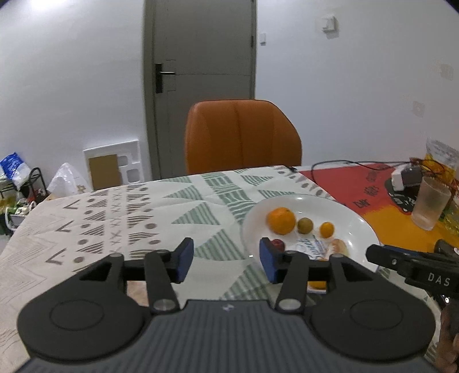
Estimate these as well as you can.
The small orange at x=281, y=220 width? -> 4.2 cm
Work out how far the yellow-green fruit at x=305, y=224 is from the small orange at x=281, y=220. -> 4.0 cm
